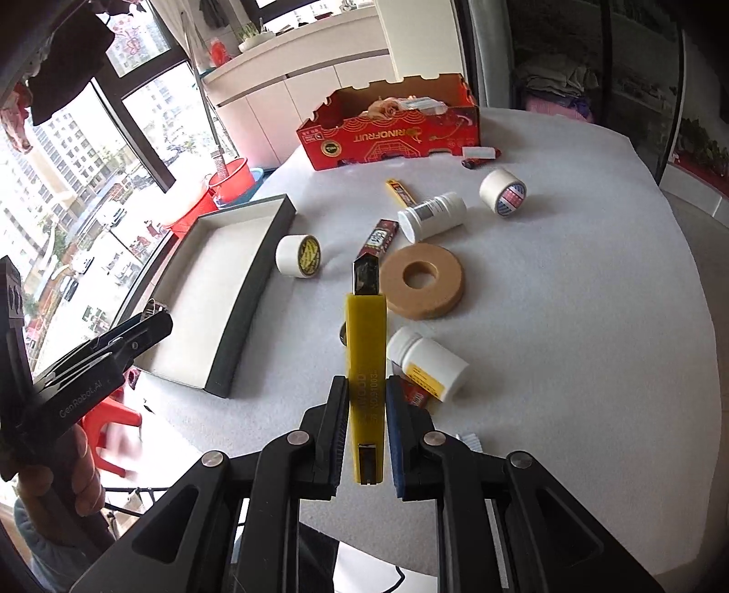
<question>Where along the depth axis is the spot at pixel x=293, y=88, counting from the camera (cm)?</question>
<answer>Approximately 102 centimeters</answer>
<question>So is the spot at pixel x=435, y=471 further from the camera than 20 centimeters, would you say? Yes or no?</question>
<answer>No</answer>
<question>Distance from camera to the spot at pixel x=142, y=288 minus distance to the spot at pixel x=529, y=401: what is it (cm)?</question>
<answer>Approximately 101 centimeters</answer>
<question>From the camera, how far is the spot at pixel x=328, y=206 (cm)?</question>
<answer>Approximately 39 centimeters</answer>
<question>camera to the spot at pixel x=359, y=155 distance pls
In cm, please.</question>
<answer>Approximately 42 centimeters</answer>
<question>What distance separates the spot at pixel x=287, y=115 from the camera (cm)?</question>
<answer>Approximately 118 centimeters</answer>
